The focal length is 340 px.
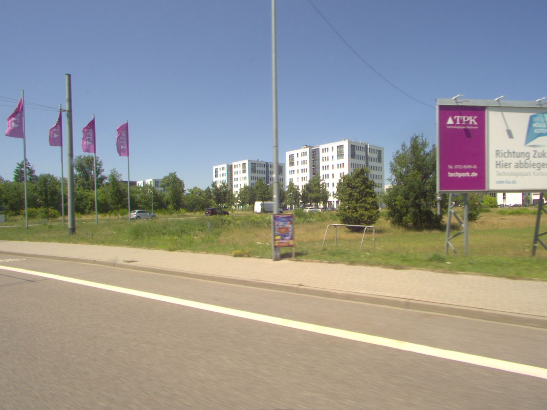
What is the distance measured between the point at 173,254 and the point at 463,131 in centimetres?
1328

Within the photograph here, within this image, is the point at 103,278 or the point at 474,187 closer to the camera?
the point at 103,278

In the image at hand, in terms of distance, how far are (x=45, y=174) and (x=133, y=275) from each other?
5143 centimetres

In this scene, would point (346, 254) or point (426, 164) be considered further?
point (426, 164)

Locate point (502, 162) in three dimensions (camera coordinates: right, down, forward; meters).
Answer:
(10.45, -1.88, 15.11)

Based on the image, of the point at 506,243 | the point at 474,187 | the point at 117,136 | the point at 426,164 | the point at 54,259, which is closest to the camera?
the point at 54,259

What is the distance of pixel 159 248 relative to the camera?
1249 cm

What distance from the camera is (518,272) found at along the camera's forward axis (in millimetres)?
6794

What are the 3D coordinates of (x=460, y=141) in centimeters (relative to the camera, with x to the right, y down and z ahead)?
(839, -275, 1492)

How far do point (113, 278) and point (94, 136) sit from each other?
36.3 metres

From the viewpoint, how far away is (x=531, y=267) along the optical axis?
282 inches

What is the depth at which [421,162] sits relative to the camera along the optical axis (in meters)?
45.6

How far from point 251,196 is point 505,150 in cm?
6547

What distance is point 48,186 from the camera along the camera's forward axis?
49.6 meters

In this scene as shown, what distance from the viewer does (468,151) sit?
14.9 m

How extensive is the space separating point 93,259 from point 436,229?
46.9 m

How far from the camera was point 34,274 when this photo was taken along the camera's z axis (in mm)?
8369

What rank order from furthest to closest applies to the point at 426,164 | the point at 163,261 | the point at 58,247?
the point at 426,164 > the point at 58,247 > the point at 163,261

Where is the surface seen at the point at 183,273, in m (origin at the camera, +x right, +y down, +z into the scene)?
(-2.17, 1.59, 8.10)

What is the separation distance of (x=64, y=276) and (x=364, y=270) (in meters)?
7.10

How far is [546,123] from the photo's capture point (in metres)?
15.4

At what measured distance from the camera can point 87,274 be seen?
8.33 metres
